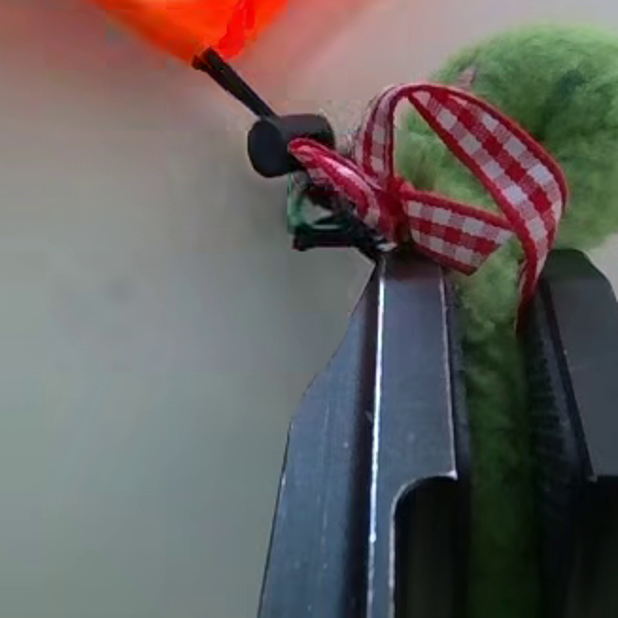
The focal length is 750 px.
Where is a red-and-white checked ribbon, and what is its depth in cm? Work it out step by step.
Pixel: (515, 169)
Endpoints: (399, 243), (472, 96)
Size in pixels = √((472 − 399)² + (243 − 96)²) = 164 px
Real size ≈ 1.9 cm
Depth = focal length × real size / size in pixels = 750 × 1.9 / 164 = 8.7 cm
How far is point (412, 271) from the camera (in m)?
0.08
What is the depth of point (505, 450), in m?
0.07
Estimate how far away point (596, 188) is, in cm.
8.7
